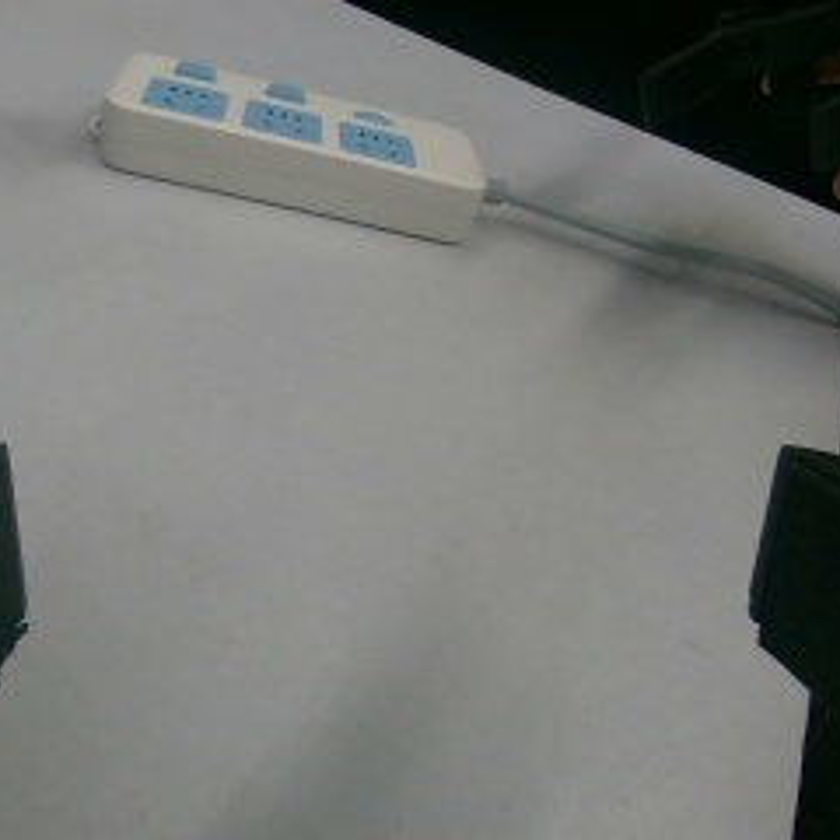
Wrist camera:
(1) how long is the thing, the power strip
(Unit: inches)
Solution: I make the power strip about 6.4 inches.
